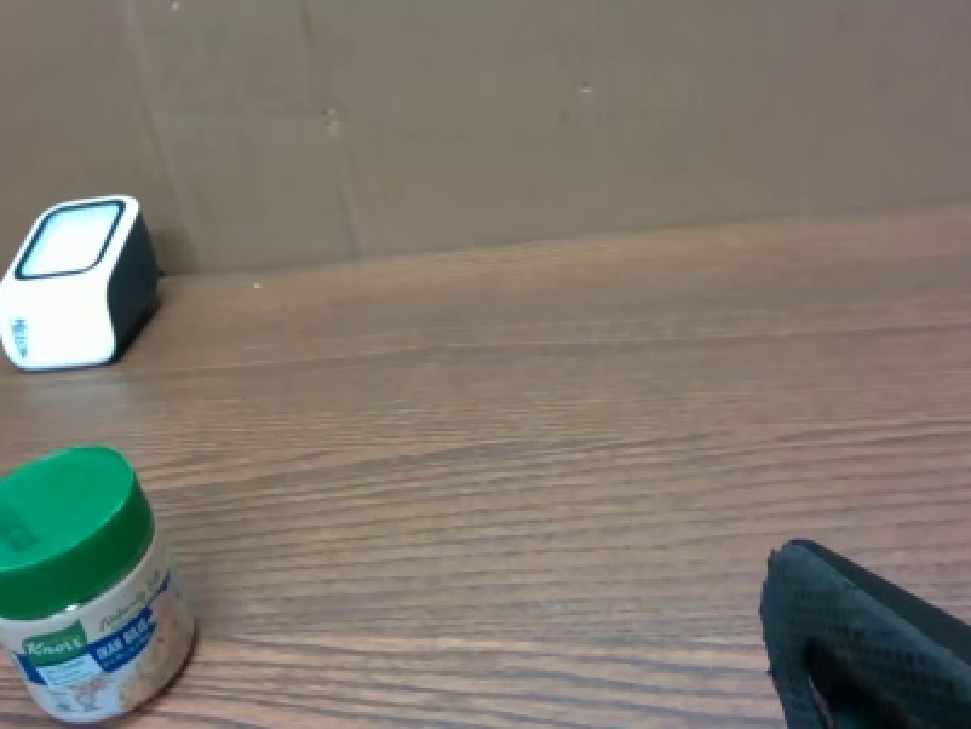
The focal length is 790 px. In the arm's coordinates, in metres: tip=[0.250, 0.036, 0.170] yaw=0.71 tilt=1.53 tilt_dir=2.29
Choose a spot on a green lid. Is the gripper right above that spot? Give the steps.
Green lid: pixel (61, 524)
Going straight down, the gripper lands: below the picture
Error right in the picture ≈ -0.138 m
Error up in the picture ≈ 0.141 m
Picture right, in the arm's axes = (cos(yaw), sin(yaw)) = (cos(0.71), sin(0.71)) = (0.758, 0.652)
Picture up, in the arm's axes = (-sin(yaw), cos(yaw)) = (-0.652, 0.758)
Move = error right × picture right + error up × picture up = -0.138 × (0.758, 0.652) + 0.141 × (-0.652, 0.758) = (-0.197, 0.017) m
Target = tip + move = (0.250, 0.036) + (-0.197, 0.017) = (0.053, 0.053) m
Distance to move = √((-0.197)² + 0.017²) = 0.198 m
Lined up (within 0.02 m)? 0.198 ≥ 0.02, so no
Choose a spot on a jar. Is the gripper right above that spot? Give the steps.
Jar: pixel (88, 616)
Going straight down, the gripper lands: below the picture
Error right in the picture ≈ -0.131 m
Error up in the picture ≈ 0.123 m
Picture right, in the arm's axes = (cos(yaw), sin(yaw)) = (cos(0.71), sin(0.71)) = (0.758, 0.652)
Picture up, in the arm's axes = (-sin(yaw), cos(yaw)) = (-0.652, 0.758)
Move = error right × picture right + error up × picture up = -0.131 × (0.758, 0.652) + 0.123 × (-0.652, 0.758) = (-0.179, 0.008) m
Target = tip + move = (0.250, 0.036) + (-0.179, 0.008) = (0.071, 0.044) m
Distance to move = √((-0.179)² + 0.008²) = 0.179 m
Lined up (within 0.02 m)? 0.179 ≥ 0.02, so no
